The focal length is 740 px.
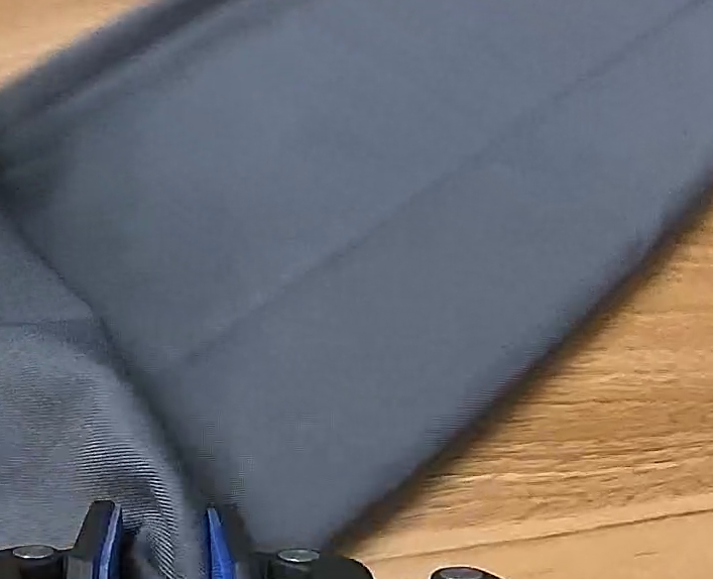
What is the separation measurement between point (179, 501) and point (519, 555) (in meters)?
0.091

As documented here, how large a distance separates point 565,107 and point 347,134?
0.233 feet

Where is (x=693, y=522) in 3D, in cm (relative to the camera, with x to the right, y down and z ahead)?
(9.2, 5.6, 17.3)

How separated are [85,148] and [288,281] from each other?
0.080m

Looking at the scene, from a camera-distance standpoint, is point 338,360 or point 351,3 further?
point 351,3

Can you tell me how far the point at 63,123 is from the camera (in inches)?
8.60

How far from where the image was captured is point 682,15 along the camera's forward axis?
0.242 meters

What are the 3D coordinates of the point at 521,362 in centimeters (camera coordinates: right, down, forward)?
(4.4, 1.8, 18.9)

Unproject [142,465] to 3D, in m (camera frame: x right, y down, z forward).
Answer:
(-0.039, 0.033, 0.130)

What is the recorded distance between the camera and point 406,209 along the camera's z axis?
0.205 m

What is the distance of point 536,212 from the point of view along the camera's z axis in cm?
20.8

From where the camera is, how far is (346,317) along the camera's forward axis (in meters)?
0.181

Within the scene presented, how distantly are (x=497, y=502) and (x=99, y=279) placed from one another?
0.385ft

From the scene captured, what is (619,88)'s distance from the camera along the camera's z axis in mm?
227

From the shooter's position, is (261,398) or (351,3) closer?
(261,398)

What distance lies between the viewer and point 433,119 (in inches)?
8.76

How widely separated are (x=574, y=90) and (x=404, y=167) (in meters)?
0.066

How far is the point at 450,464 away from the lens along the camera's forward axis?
0.181 meters

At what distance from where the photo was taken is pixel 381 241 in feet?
0.641

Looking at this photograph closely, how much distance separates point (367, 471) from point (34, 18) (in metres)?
0.210
